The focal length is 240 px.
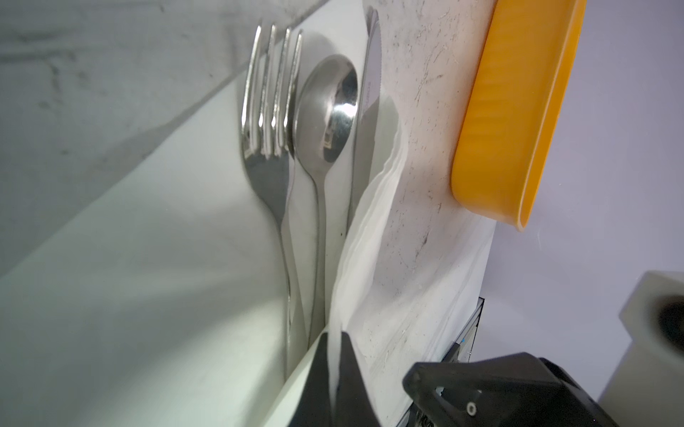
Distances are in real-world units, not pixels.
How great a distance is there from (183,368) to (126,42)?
9.8cm

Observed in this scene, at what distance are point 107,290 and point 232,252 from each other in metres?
0.04

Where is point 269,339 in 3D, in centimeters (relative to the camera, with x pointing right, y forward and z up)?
(-3.2, 11.6, -5.8)

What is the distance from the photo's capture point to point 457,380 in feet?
0.40

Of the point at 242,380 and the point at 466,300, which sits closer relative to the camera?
the point at 242,380

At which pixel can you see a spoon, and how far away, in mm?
[325,110], 102 mm

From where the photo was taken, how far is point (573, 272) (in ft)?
1.71

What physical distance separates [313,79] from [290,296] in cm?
9.4

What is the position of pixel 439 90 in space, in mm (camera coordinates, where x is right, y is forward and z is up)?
(85, 197, 92)

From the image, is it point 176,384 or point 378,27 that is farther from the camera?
point 378,27

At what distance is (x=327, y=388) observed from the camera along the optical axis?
6.6cm

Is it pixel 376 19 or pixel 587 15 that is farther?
pixel 587 15

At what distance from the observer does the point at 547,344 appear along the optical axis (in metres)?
0.56

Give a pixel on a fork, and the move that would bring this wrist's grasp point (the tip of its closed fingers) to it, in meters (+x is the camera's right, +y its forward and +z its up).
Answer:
(271, 110), offset (-0.024, -0.002, 0.087)

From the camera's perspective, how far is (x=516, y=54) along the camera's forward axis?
0.725 ft

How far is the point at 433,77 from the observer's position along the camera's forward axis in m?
0.18

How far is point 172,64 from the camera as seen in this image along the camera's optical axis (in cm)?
6.8

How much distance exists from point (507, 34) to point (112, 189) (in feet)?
1.04

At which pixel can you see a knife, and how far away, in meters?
[369, 74], 0.129 meters

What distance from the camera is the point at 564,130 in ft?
1.67
